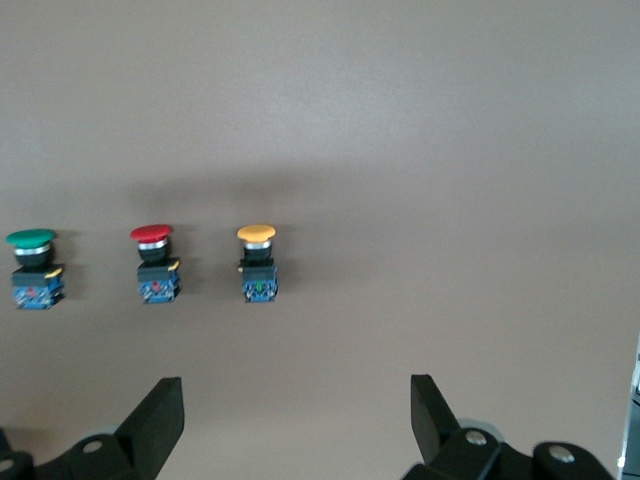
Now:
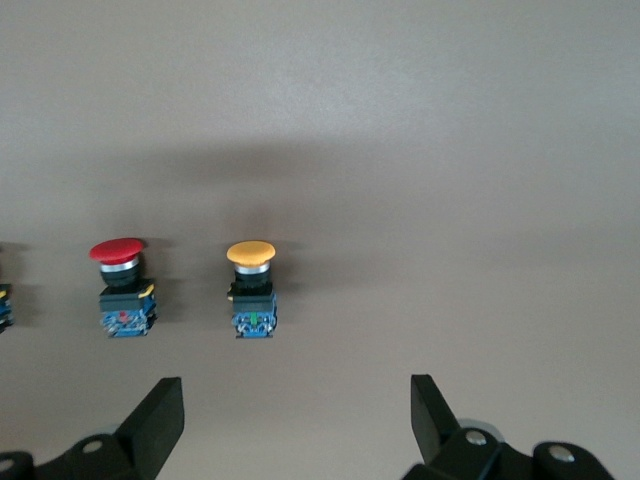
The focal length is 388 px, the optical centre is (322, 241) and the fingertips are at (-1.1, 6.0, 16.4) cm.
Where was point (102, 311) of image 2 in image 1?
[139, 281]
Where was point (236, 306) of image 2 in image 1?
[245, 276]
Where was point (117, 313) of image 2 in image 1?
[151, 283]
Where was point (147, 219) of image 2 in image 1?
[173, 209]
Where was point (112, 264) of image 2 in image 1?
[147, 243]
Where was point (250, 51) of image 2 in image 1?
[253, 77]
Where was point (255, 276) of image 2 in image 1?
[260, 251]
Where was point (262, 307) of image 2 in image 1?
[265, 276]
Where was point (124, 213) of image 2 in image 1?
[155, 205]
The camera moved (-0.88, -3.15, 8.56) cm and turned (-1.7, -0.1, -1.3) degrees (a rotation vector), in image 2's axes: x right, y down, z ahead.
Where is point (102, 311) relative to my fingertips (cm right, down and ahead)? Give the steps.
Same point in image 1: (139, 281)
Lens distortion: small
With the camera's turn undone = (139, 281) rotated by (1.7, 0.1, 1.3) degrees = (140, 265)
Shift in y = 265 − 311 = -46 px
Pixels from centre = 265 − 241 = 24 px
Depth = (focal length × move down − pixels from centre × move ahead) ÷ shift = (388 × (-3.15) − 24 × 8.56) ÷ (-46) = (-1222.2 − 205.44) ÷ (-46) = -1427.64 ÷ (-46) = 31.0 cm
Right of the camera ≈ -17.8 cm
Down from the camera ≈ 5.6 cm
Offset = (right, down, depth) − fingertips = (-17.8, 5.6, 31.0) − (-1.1, 6.0, 16.4) = (-16.7, -0.4, 14.6) cm
Between the fingers? no
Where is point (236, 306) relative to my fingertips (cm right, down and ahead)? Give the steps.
Same point in image 1: (245, 276)
Lens distortion: small
With the camera's turn undone = (245, 276) rotated by (1.7, 0.1, 1.3) degrees = (245, 263)
Shift in y = 263 − 306 = -43 px
Pixels from centre = 263 − 241 = 22 px
Depth = (focal length × move down − pixels from centre × move ahead) ÷ shift = (388 × (-3.15) − 22 × 8.56) ÷ (-43) = (-1222.2 − 188.32) ÷ (-43) = -1410.52 ÷ (-43) = 32.8 cm
Right of the camera = (x − centre x) × depth ÷ focal length = (236 − 322) × 32.8 ÷ 388 = -7.3 cm
Down from the camera = (y − centre y) × depth ÷ focal length = (306 − 241) × 32.8 ÷ 388 = 5.5 cm
Offset = (right, down, depth) − fingertips = (-7.3, 5.5, 32.8) − (-1.1, 6.0, 16.4) = (-6.2, -0.5, 16.4) cm
Between the fingers? no
